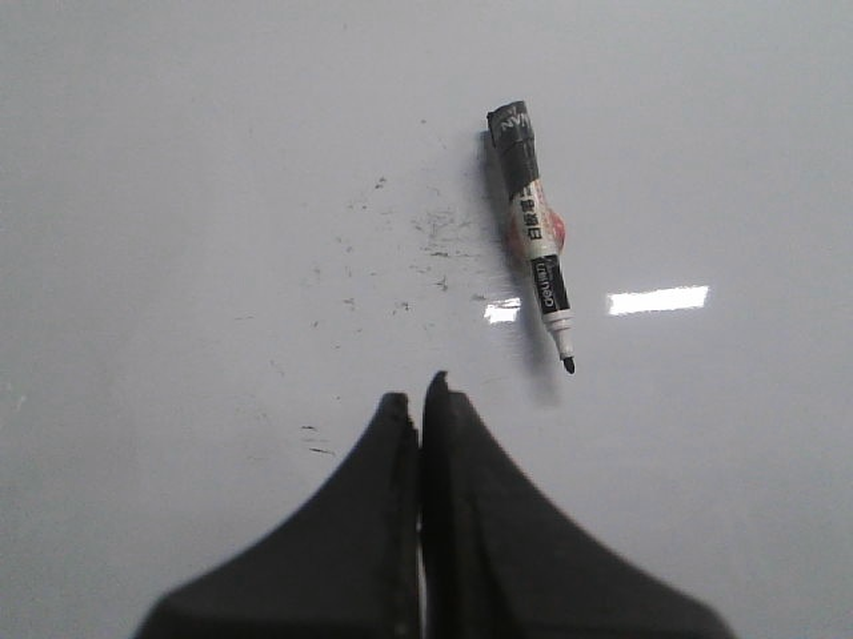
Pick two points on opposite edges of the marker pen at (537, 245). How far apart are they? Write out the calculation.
Actual size ≈ 13.7 cm
Endpoints: (505, 105), (566, 370)
Size in pixels = √((566 − 505)² + (370 − 105)²) = 272 px
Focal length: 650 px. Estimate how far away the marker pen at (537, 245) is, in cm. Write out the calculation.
Depth = focal length × actual size / size in pixels = 650 × 13.7 / 272 = 32.7 cm
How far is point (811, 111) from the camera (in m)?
0.348
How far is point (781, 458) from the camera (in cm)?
32.9
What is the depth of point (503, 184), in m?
0.353
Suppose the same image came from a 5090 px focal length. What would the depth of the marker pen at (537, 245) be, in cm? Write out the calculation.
Depth = focal length × actual size / size in pixels = 5090 × 13.7 / 272 = 256.4 cm
